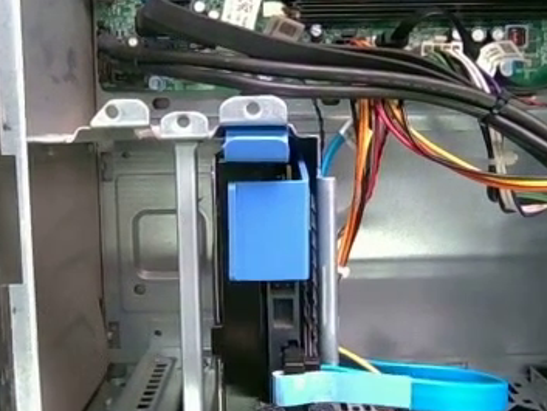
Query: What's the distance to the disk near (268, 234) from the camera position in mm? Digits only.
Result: 161
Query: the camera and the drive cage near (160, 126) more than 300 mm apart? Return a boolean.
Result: False
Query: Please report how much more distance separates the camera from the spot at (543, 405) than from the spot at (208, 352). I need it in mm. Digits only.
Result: 125
